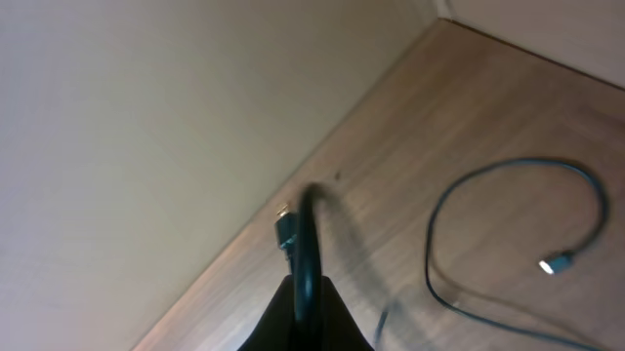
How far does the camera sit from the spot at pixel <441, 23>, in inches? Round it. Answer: 23
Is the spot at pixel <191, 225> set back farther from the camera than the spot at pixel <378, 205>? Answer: yes
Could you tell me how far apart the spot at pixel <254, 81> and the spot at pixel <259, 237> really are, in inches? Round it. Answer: 13
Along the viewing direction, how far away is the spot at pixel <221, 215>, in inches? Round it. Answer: 26
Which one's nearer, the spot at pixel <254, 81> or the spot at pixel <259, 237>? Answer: spot at pixel <254, 81>
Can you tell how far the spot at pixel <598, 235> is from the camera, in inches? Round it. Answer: 14
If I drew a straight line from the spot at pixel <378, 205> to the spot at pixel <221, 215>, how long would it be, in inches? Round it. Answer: 13
